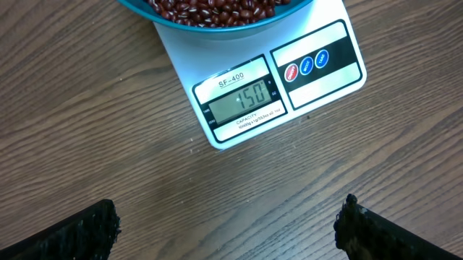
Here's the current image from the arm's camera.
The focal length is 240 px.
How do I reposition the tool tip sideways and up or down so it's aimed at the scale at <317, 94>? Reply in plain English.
7.6 centimetres to the right and 1.0 centimetres up in the tool frame.
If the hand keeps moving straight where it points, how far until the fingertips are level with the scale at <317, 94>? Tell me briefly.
The scale at <317, 94> is 13.0 centimetres ahead.
